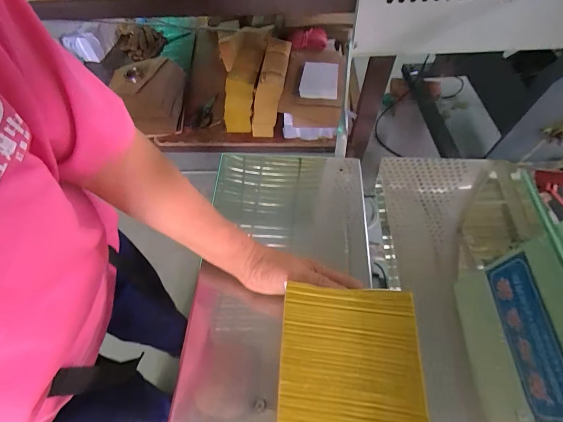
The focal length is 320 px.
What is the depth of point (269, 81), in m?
1.056
